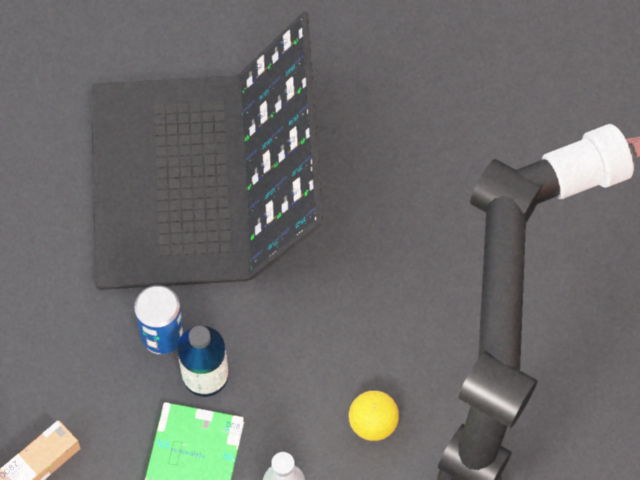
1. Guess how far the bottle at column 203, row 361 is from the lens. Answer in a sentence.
That's 297 cm.
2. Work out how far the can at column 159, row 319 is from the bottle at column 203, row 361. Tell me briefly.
Straight line: 10 cm.
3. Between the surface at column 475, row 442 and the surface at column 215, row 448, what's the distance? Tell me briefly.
44 cm
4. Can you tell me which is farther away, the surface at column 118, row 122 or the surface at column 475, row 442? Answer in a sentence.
I think the surface at column 118, row 122.
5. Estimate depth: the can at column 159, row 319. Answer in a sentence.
It's about 300 cm away.
